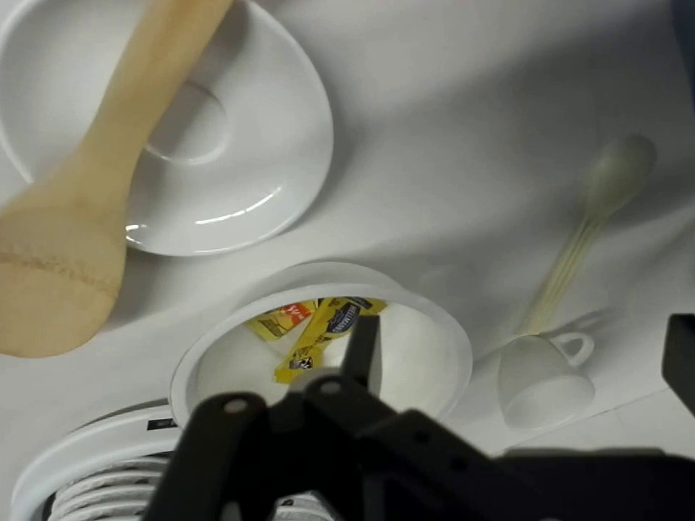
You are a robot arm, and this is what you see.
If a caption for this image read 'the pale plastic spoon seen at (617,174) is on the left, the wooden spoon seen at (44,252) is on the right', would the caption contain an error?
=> yes
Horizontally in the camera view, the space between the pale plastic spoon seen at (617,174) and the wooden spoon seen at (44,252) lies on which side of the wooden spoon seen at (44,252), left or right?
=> right
